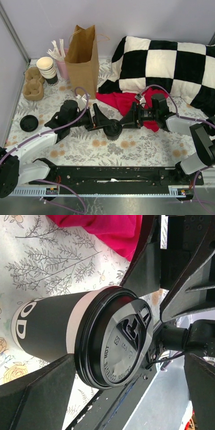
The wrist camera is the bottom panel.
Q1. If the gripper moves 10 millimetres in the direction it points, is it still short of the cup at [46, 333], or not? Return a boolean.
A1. True

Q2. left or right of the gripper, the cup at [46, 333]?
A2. The cup at [46, 333]? left.

